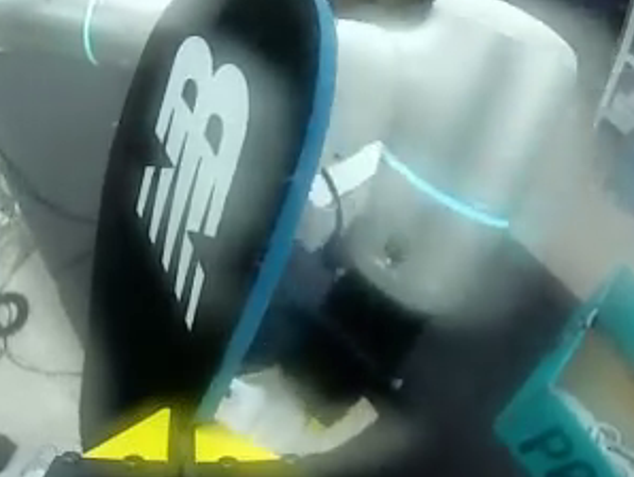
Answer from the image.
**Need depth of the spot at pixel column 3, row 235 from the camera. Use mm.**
1570 mm

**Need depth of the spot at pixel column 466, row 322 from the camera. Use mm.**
673 mm

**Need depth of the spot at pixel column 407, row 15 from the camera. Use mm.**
3225 mm

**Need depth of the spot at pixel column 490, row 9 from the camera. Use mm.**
212 mm

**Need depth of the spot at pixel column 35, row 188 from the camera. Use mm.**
771 mm

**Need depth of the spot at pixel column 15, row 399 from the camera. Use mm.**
1170 mm

